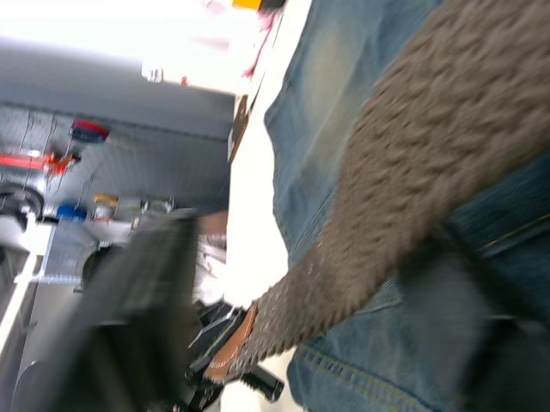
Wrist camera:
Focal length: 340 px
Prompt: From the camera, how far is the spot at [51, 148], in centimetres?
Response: 105.1 centimetres

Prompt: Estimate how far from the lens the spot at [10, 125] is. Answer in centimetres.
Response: 95.3 centimetres

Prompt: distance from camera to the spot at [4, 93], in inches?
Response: 34.5 inches

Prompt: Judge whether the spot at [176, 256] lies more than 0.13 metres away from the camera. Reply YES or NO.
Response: NO

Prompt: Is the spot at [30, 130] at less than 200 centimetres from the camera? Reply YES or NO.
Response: YES

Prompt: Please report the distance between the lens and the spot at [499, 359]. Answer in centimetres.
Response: 6.1 centimetres

